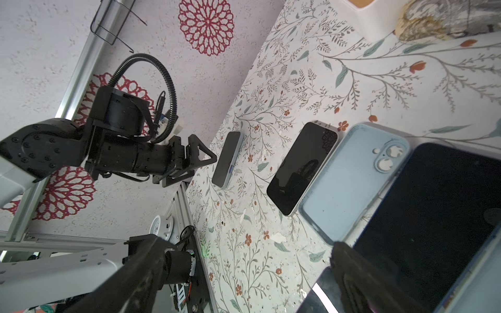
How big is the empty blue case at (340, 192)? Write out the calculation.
Real size ~ 15.3 cm
Opposite edges: (313, 227), (388, 131)
Apparent size = sqrt((388 - 313)**2 + (227 - 131)**2) = 122 px
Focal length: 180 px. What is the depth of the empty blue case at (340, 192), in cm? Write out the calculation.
Depth = focal length * real size / apparent size = 180 * 15.3 / 122 = 22.6 cm
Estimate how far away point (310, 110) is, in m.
0.329
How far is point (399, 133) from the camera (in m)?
0.213
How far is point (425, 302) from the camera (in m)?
0.152
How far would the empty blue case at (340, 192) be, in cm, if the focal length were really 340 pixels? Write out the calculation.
Depth = focal length * real size / apparent size = 340 * 15.3 / 122 = 42.6 cm
